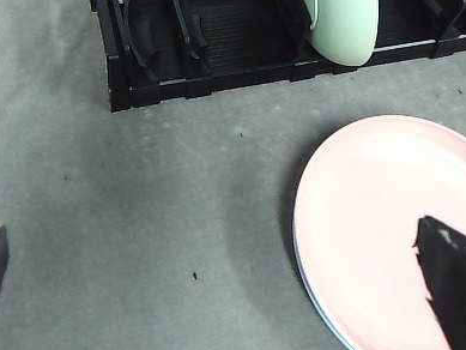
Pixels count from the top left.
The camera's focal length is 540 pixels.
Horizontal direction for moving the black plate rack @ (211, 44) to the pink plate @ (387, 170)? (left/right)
right

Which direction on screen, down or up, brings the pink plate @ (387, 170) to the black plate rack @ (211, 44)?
up

